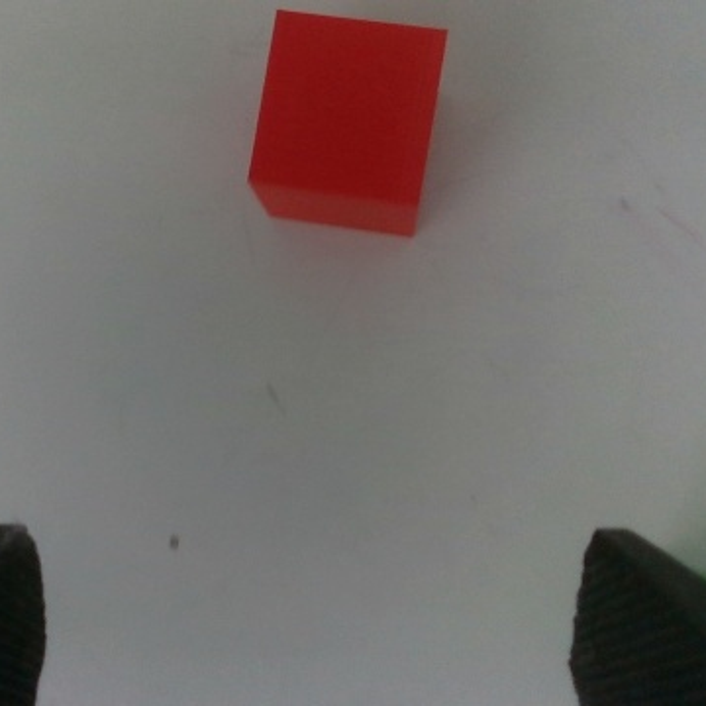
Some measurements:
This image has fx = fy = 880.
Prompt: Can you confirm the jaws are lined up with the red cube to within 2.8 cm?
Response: no

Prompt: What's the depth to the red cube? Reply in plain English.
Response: The red cube sits 24.5 cm from the camera.

